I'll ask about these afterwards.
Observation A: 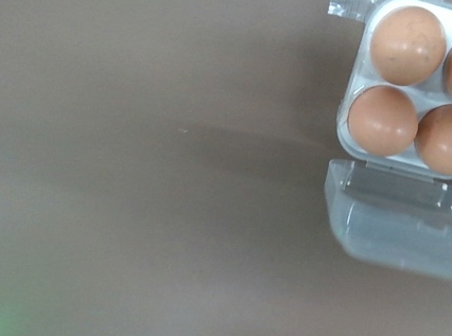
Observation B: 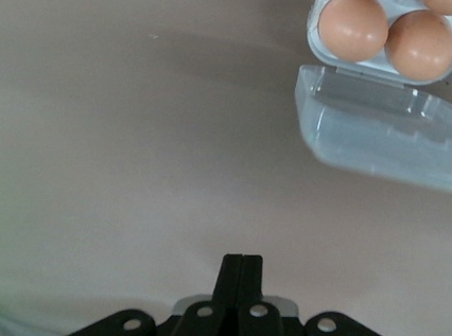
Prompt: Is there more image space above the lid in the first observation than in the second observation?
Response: Yes.

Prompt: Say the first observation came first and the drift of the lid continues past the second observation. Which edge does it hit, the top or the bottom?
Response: The top.

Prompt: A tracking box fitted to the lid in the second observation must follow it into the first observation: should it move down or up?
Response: Down.

